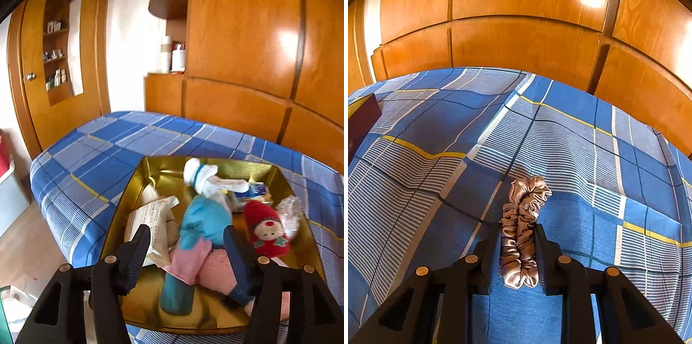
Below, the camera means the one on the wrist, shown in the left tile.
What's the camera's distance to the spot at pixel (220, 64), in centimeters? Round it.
Estimated at 43 cm.
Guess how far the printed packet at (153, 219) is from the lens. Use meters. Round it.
Looks like 0.18 m.
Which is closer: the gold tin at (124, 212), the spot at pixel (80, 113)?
The gold tin at (124, 212), by the look of it.
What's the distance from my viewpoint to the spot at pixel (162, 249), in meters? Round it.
Somewhere near 0.16 m.
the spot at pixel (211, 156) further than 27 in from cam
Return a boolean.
false
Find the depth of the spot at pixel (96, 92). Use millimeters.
Somewhere near 1423 mm.
